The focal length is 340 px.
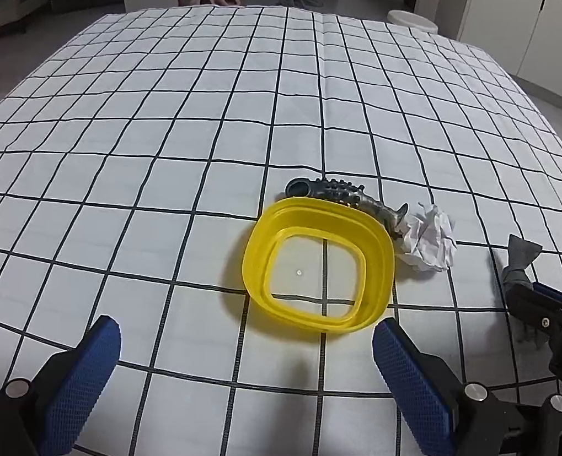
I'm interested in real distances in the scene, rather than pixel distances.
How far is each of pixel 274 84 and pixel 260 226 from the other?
0.581 feet

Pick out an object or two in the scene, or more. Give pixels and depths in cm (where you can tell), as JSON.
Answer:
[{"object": "yellow plastic ring", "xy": [322, 270]}, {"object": "black-gridded white tablecloth", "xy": [192, 146], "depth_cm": 22.8}]

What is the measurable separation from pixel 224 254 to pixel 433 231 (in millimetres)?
111

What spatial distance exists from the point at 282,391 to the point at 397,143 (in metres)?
0.199

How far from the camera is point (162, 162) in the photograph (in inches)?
8.53

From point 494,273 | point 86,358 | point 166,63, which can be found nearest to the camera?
point 86,358

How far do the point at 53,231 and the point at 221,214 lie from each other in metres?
0.108

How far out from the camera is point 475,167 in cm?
24.4

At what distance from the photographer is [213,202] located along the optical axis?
0.197m

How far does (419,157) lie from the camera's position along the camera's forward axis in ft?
0.794

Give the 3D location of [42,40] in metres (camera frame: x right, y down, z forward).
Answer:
(-1.553, -1.272, 1.575)

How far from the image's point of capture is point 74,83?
28.6cm

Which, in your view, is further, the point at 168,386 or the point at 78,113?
the point at 78,113

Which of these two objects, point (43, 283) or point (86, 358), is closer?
point (86, 358)

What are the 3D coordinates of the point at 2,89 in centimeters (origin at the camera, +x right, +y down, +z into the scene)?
(-141.9, -73.3, 119.7)

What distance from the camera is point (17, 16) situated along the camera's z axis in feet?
5.063

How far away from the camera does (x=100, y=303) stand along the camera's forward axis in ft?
0.496

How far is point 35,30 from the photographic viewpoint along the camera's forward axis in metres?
1.737
